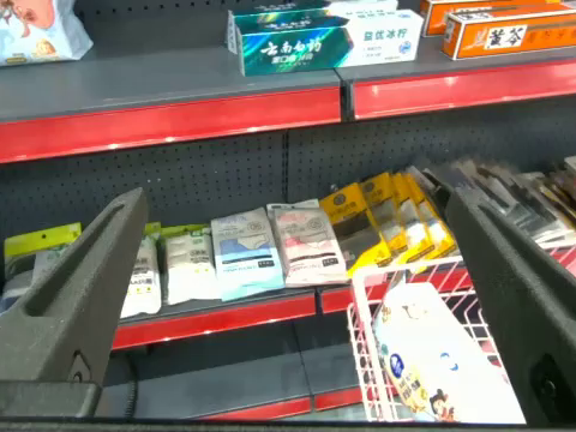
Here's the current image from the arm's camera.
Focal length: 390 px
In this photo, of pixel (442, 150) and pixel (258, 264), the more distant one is pixel (442, 150).
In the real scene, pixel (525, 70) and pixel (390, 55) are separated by 161 millimeters, point to point.
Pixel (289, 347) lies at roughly 1046 millimeters from the camera.
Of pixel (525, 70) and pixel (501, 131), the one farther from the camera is pixel (501, 131).
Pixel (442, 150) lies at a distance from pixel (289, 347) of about 619 millimeters.
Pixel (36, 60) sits 486 millimeters from the camera.
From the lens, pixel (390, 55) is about 479 millimeters away.
